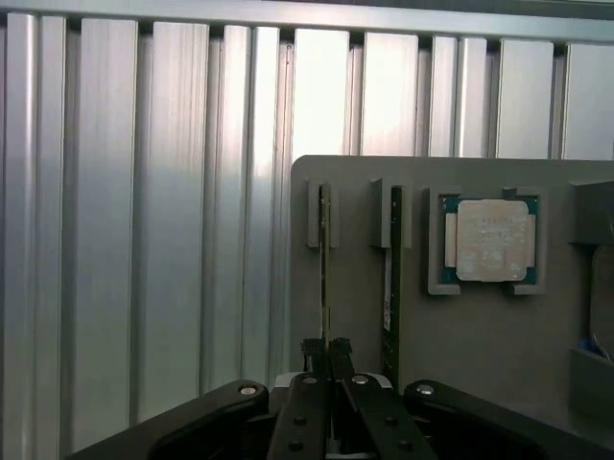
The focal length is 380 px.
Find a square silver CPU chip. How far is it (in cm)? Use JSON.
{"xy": [491, 225], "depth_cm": 19.8}
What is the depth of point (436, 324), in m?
0.21
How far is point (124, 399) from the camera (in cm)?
21.6
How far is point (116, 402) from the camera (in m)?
0.21
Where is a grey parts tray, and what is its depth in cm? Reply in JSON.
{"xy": [484, 339], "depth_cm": 21.2}
